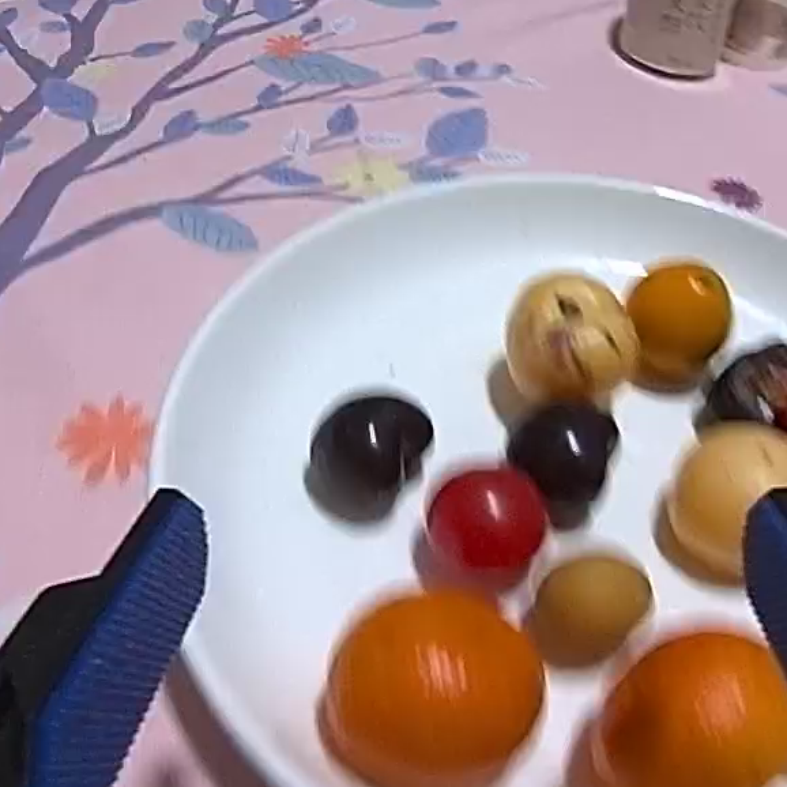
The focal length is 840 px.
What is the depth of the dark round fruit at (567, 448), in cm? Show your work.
Physical span ≈ 2.7 cm
Opposite edges: (541, 412), (600, 493)
Apparent span = sqrt((600 - 541)^2 + (493 - 412)^2) = 100 px
Distance from the camera = focal length * physical span / apparent span = 840 * 2.7 / 100 = 22.7 cm
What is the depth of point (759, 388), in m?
0.24
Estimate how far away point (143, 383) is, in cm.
25.3
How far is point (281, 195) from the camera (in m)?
0.35
